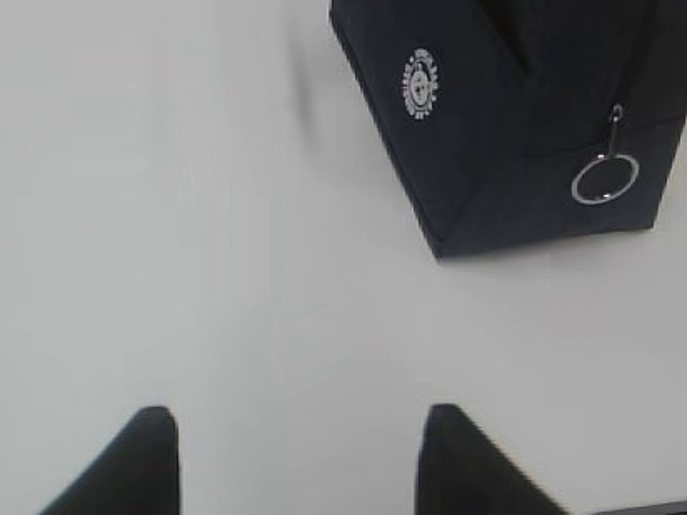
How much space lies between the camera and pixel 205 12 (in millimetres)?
455

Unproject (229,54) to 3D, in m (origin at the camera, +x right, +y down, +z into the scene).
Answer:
(-0.062, -0.111, 0.443)

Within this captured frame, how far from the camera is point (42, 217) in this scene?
385mm

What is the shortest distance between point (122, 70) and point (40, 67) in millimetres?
43

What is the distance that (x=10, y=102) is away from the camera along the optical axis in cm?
41.5

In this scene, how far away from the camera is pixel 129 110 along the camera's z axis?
419mm

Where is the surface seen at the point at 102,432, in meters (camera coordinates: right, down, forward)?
(-0.099, 0.072, 0.332)

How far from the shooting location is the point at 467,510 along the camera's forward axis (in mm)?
93

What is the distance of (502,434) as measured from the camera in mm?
344

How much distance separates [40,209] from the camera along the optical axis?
0.388 metres

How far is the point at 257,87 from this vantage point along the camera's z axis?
43.4 cm

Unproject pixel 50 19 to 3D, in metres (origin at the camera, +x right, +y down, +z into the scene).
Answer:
(-0.161, -0.132, 0.443)

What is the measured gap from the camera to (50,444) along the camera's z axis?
13.22 inches
